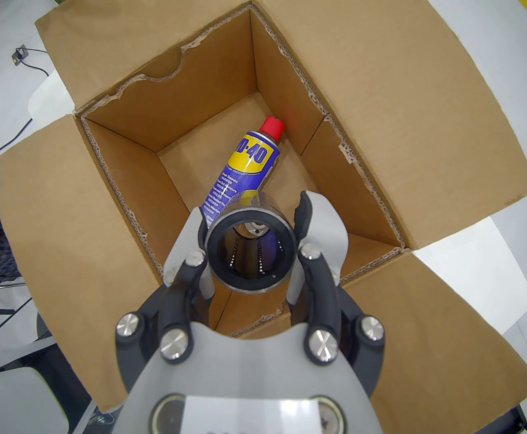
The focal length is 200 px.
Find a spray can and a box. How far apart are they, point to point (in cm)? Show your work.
Spray can: pixel (251, 163), depth ≈ 28.4 cm
Box: pixel (396, 127), depth ≈ 16.6 cm
Gap across the image ≈ 13.2 cm
Depth gap = 28.4 - 16.6 = 11.8 cm
Total distance = √(gap across the image² + depth gap²) = √(13.2² + 11.8²) = 17.7 cm
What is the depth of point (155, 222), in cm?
23.9
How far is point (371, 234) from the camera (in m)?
0.23
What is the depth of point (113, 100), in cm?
21.1
